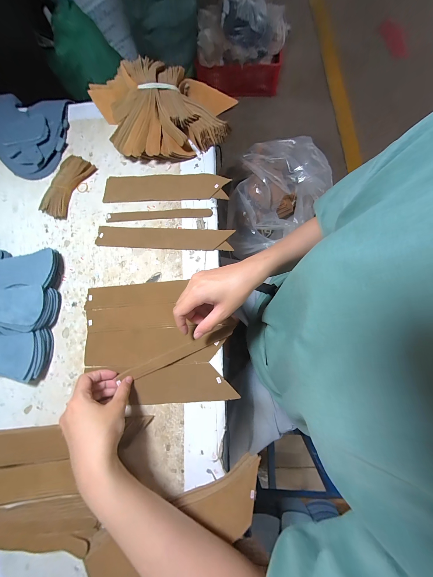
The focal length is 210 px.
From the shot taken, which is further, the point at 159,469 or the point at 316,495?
the point at 316,495

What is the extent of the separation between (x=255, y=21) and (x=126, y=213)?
1721 mm

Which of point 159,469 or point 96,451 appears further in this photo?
point 159,469

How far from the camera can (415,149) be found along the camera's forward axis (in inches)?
6.61

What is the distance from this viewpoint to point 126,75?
381 millimetres

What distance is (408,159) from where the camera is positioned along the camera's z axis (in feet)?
0.565

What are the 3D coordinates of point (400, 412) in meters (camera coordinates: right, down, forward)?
(0.118, 0.080, 0.133)

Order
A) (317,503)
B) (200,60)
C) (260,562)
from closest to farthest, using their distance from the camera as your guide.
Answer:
(260,562), (317,503), (200,60)

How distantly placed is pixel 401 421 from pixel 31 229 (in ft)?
1.880

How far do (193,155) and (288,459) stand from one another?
1332mm

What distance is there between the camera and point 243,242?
57.4 cm

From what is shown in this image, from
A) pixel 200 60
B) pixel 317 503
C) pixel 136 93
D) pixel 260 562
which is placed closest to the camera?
pixel 260 562

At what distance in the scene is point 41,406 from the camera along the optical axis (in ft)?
1.033

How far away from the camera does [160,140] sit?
1.244ft

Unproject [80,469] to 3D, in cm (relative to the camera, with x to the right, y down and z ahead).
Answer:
(-13.7, 18.2, 20.8)

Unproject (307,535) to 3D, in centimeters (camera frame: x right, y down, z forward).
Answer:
(9.7, 26.4, 22.0)

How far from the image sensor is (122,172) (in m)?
0.411

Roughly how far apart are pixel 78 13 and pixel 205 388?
208.2cm

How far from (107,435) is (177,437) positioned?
106mm

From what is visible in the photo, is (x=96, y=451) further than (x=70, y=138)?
No

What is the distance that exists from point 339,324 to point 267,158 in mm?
606

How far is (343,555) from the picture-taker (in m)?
0.170

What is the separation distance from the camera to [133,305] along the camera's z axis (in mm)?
345
